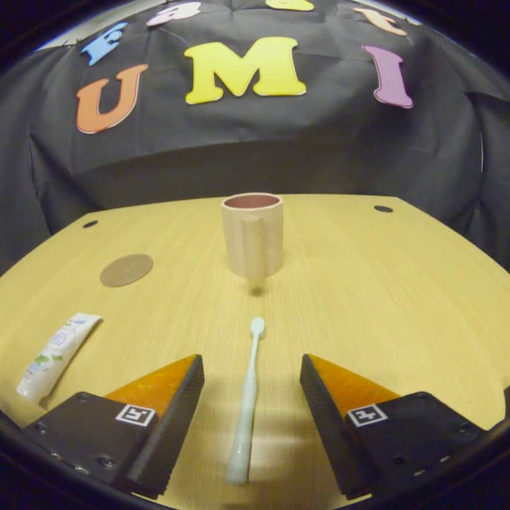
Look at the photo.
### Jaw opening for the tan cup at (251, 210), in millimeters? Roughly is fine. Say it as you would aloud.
Sixty-five millimetres.

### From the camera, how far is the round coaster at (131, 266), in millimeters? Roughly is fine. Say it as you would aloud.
Three hundred eleven millimetres.

